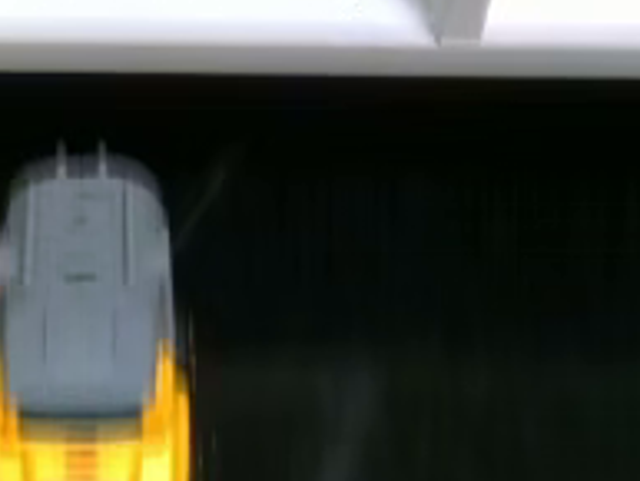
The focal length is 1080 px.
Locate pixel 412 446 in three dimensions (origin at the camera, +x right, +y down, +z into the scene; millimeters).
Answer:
(27, 64, 346)

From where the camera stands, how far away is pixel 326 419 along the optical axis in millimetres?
348

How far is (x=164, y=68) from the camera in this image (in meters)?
0.328

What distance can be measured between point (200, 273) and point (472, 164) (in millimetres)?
122

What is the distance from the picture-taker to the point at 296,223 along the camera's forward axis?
40.4cm

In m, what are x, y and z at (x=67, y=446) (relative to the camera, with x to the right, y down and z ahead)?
(-0.064, 0.053, 0.268)

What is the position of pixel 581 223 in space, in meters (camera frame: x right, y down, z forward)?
(0.093, -0.006, 0.424)

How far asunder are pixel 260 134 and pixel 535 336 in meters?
0.131

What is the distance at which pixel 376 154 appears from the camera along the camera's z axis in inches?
17.15

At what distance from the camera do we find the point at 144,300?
28.2cm

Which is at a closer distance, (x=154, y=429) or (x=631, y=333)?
(x=154, y=429)

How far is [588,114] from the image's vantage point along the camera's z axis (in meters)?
0.466

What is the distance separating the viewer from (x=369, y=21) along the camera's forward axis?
33.7cm

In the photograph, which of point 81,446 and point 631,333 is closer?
point 81,446

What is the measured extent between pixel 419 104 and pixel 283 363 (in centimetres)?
14.7

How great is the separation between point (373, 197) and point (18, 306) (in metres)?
0.178

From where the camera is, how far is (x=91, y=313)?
0.274 metres

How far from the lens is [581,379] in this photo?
0.374m

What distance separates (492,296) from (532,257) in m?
0.026

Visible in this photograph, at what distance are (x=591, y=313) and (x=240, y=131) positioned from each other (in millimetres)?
147
